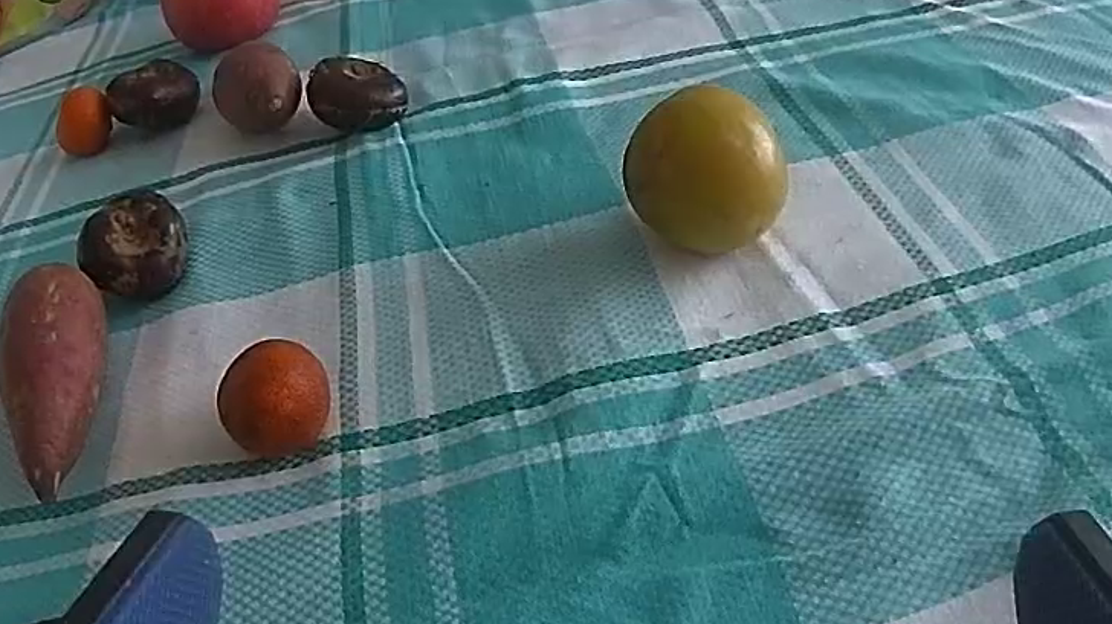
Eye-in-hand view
Can you estimate how wide the yellow-green fruit located at <704, 165> actually is? In centimeters, please. No need to be exact.
Around 5 centimetres
Compute the norm of the vector from the yellow-green fruit located at <704, 165> to the small orange located at <272, 398>. In centimeters, please. No need to be exact.
Around 14 centimetres
At what distance from the camera does the yellow-green fruit located at <704, 165> appear? In centimeters, please. No need to be exact.
Around 27 centimetres
